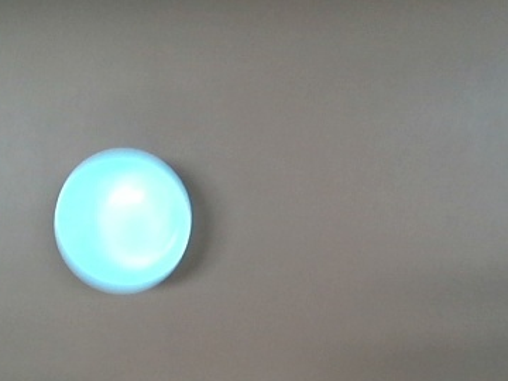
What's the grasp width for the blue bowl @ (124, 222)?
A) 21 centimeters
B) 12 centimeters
B)
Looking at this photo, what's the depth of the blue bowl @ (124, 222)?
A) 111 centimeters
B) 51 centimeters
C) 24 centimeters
B)
